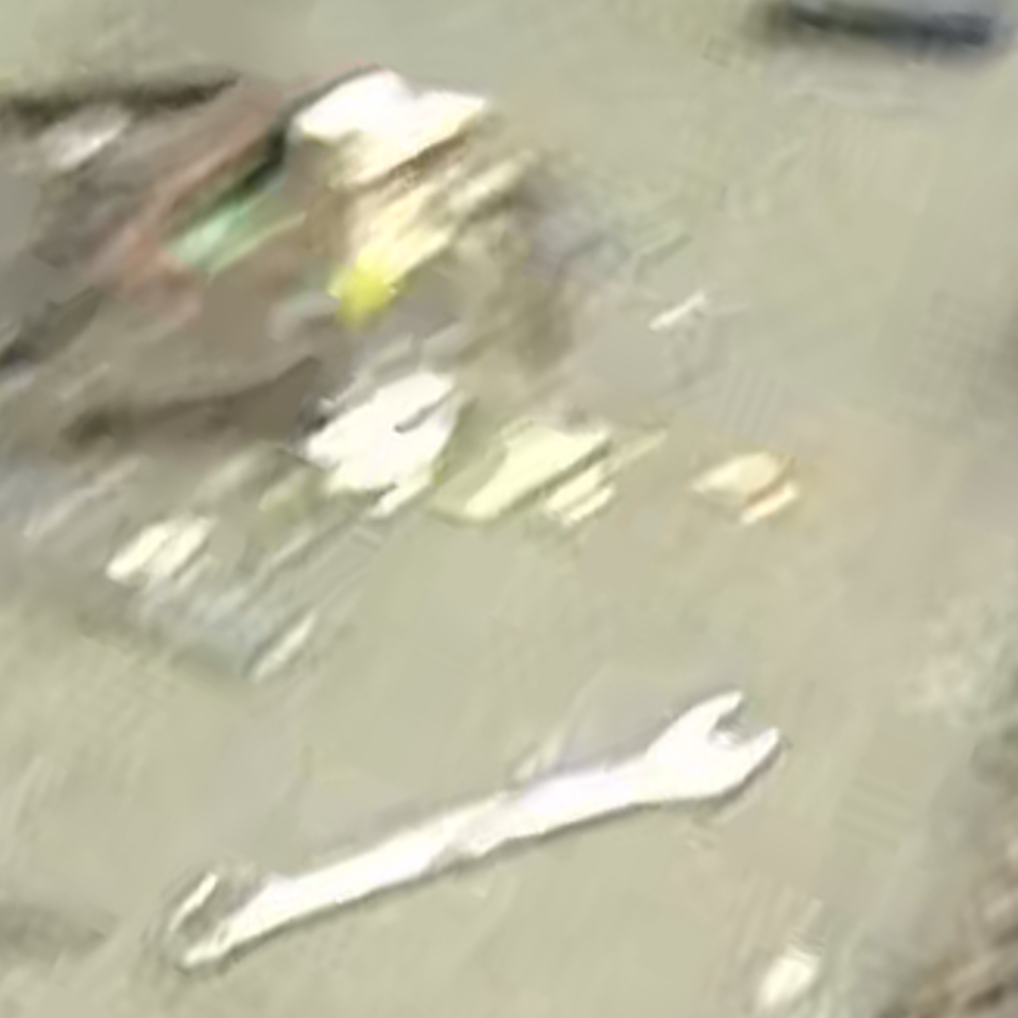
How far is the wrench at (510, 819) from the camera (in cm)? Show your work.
Edges: (167, 945), (775, 727)
Real size across the line of sight ≈ 15.9 cm
Size in pixels = √((775 - 167)² + (945 - 727)²) = 646 px
Focal length ≈ 2490 px
Distance from the camera = focal length · real size / size in pixels = 2490 · 15.9 / 646 = 61.3 cm
